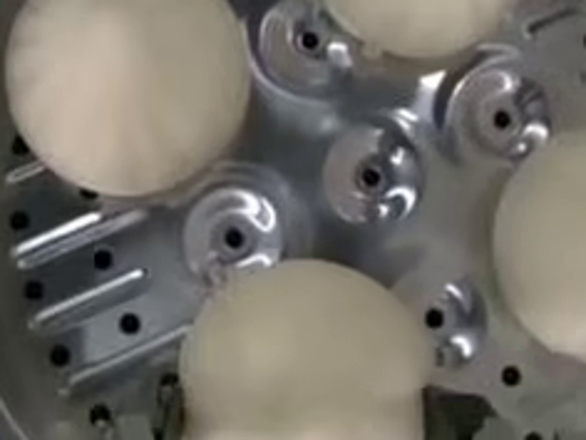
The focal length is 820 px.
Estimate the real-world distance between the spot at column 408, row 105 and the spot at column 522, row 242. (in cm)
6.2 cm.
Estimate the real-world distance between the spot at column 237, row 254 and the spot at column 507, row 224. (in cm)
8.8 cm.
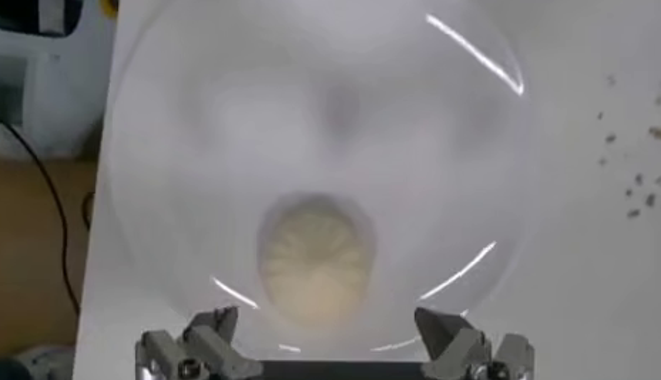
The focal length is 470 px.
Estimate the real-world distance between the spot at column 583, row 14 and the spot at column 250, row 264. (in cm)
34.4 cm.
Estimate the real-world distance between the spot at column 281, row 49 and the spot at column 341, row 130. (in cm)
7.8 cm.
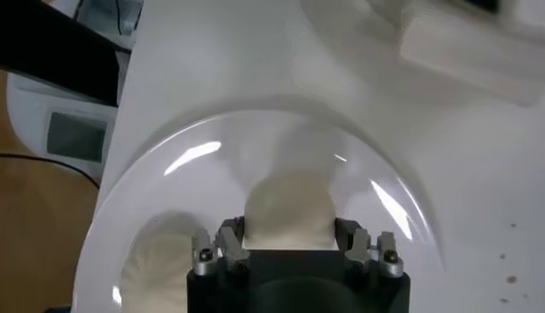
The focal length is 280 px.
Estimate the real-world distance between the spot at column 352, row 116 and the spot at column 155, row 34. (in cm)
22.3 cm.
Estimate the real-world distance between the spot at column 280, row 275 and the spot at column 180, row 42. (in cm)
25.3 cm.
